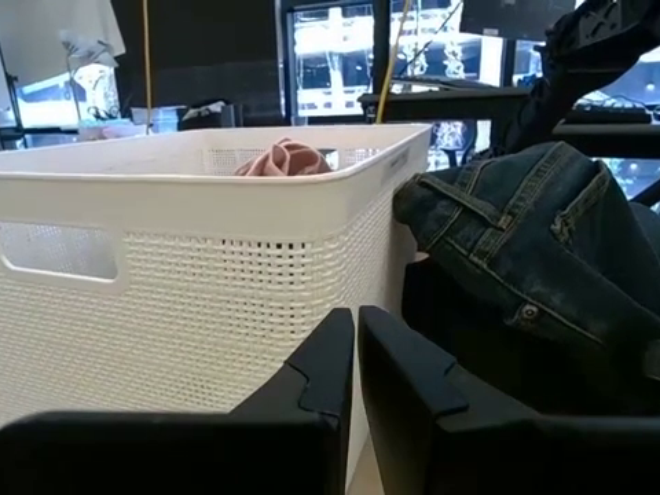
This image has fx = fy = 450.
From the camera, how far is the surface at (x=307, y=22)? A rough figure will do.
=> 338 cm
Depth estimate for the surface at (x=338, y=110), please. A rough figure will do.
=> 347 cm
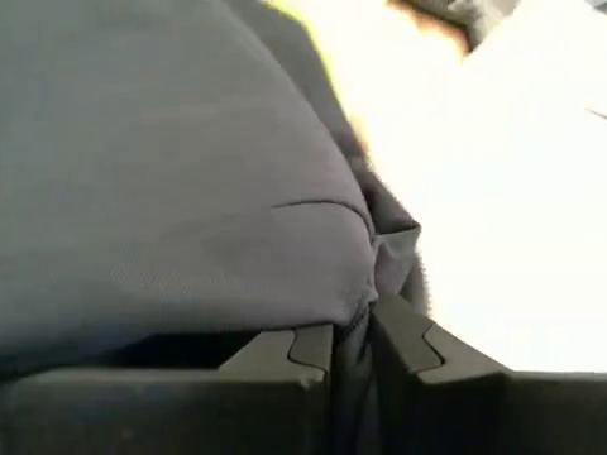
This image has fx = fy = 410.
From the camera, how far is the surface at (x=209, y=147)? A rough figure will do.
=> 11 cm
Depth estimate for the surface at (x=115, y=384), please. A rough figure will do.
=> 3 cm
